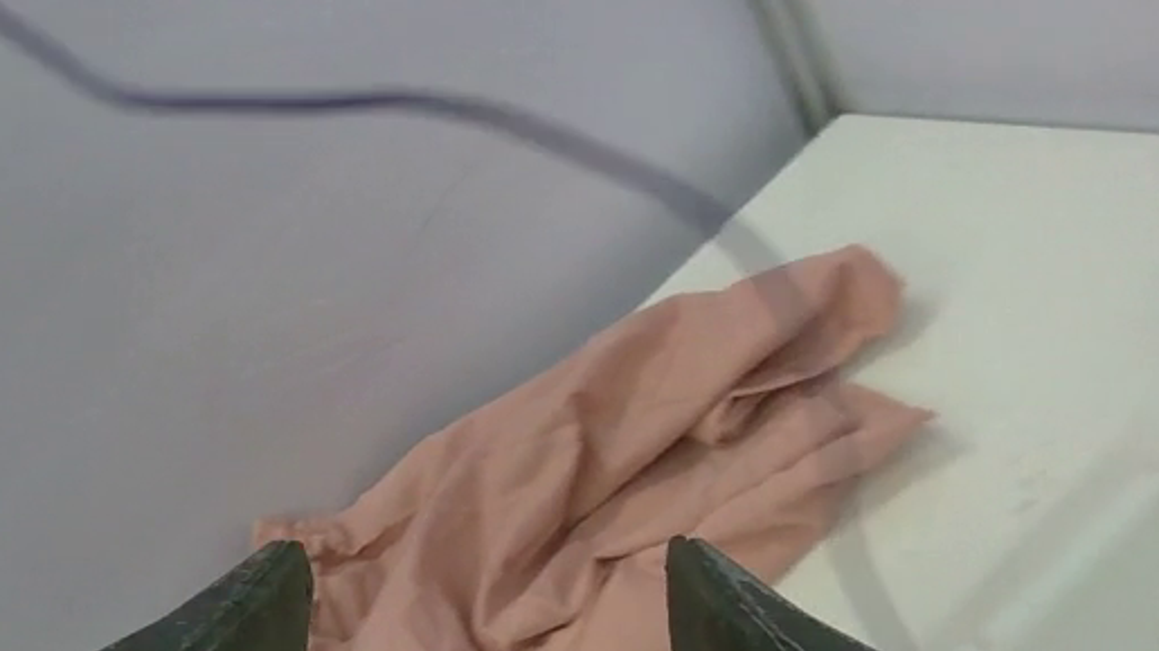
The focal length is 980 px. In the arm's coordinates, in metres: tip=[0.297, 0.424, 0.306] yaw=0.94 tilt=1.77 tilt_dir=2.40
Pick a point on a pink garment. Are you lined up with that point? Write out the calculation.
Pink garment: at (692, 431)
Going straight down, the gripper lands: below the picture
Gap right in the picture ≈ -0.020 m
Gap up in the picture ≈ 0.336 m
Picture right, in the arm's axes = (cos(yaw), sin(yaw)) = (cos(0.94), sin(0.94)) = (0.590, 0.808)
Picture up, in the arm's axes = (-sin(yaw), cos(yaw)) = (-0.808, 0.590)
Move = gap right × picture right + gap up × picture up = -0.020 × (0.590, 0.808) + 0.336 × (-0.808, 0.590) = (-0.283, 0.182) m
Target = tip + move = (0.297, 0.424) + (-0.283, 0.182) = (0.014, 0.606) m
Distance to move = √((-0.283)² + 0.182²) = 0.336 m
Lined up (within 0.02 m)? 0.336 ≥ 0.02, so no
